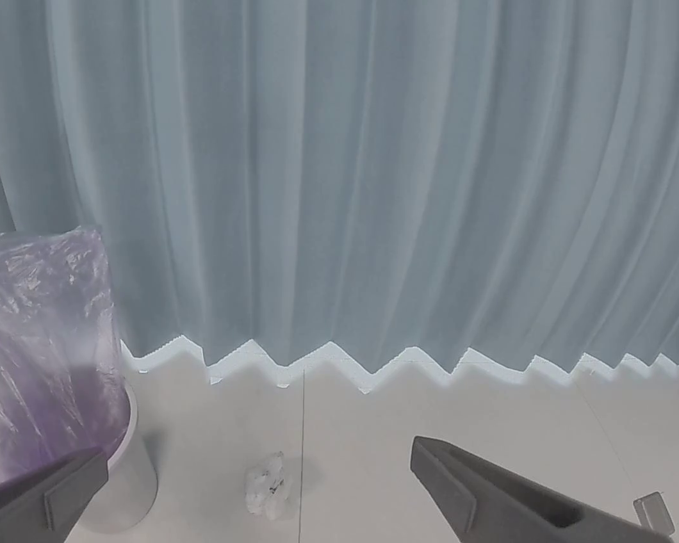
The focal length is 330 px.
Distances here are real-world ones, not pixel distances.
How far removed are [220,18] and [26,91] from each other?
38.6cm

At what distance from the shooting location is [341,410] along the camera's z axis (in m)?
0.665

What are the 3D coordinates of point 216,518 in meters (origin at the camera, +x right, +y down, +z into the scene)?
(-0.183, 0.410, 0.437)

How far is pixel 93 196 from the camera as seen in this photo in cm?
49.7

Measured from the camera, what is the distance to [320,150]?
0.519m

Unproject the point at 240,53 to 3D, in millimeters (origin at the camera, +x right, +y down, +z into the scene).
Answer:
(-143, -356, 466)

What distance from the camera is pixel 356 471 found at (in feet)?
1.810

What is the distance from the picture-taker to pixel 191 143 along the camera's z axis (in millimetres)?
473

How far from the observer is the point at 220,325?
2.238 feet

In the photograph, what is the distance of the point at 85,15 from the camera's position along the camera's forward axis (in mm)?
350

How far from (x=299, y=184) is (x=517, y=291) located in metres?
0.500

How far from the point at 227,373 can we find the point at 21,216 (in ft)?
1.855

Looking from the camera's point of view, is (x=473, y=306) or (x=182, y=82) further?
(x=473, y=306)

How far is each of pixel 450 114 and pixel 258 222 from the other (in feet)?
1.263

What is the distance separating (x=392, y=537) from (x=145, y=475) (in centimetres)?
41.0

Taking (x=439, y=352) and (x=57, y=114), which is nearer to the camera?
(x=57, y=114)

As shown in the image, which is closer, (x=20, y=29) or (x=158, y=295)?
(x=20, y=29)

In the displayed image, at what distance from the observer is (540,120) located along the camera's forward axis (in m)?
0.495

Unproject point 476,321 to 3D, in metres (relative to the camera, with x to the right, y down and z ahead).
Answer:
(0.293, 0.102, 0.700)

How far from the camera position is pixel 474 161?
22.23 inches

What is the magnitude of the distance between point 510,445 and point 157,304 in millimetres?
833
